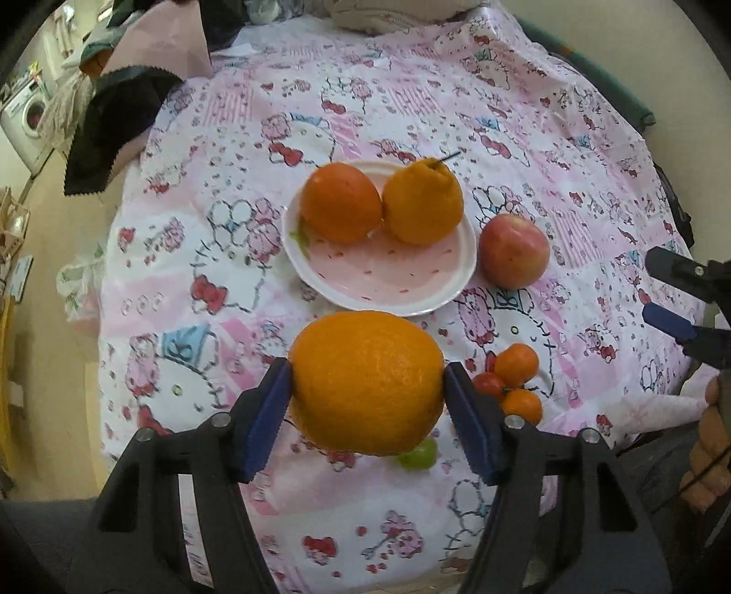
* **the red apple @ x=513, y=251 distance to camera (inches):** 9.7
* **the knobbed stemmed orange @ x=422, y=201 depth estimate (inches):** 9.2
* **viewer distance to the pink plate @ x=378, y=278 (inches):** 10.8
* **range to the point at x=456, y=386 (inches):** 3.7
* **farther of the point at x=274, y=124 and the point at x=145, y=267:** point at x=274, y=124
